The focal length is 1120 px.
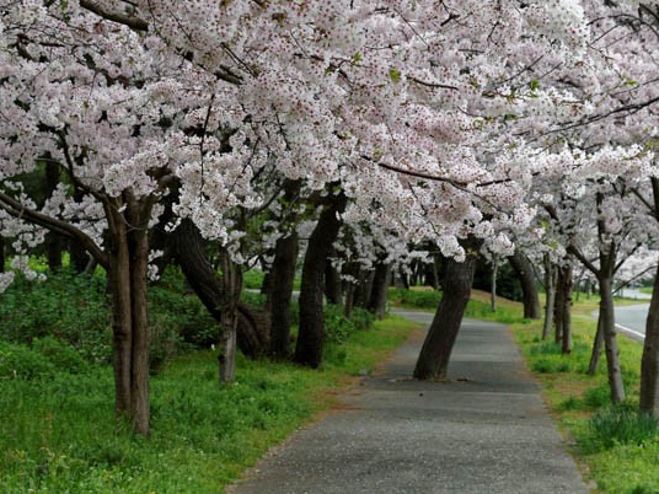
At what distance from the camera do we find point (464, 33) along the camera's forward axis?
802cm

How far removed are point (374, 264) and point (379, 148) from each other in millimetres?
29757

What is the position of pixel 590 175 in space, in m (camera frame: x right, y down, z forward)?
(1.99, -0.55, 8.52)

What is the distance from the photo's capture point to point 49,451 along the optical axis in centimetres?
934

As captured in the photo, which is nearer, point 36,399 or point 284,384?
point 36,399

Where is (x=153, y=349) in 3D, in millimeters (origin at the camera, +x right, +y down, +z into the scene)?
(-2865, 1667, 18198)

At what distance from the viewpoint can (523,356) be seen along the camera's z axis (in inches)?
1142

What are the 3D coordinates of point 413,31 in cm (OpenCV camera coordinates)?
(53, -136, 702)

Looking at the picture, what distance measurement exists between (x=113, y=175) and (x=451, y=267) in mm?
12528

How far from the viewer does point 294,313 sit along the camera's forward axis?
99.8 ft

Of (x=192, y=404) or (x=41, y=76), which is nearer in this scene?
(x=41, y=76)

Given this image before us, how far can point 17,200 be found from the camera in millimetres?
11828

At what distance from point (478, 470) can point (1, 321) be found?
36.4ft

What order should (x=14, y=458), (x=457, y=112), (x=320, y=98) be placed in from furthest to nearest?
(x=14, y=458)
(x=457, y=112)
(x=320, y=98)

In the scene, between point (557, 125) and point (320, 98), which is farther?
point (557, 125)

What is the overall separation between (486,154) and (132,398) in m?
4.35

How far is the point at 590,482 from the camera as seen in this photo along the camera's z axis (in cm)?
1075

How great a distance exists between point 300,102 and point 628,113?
21.5 feet

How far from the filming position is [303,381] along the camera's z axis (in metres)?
19.3

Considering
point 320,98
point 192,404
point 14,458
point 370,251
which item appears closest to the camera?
point 320,98

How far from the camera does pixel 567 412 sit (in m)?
16.8

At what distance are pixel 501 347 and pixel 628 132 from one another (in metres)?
22.3

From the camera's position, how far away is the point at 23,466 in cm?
882
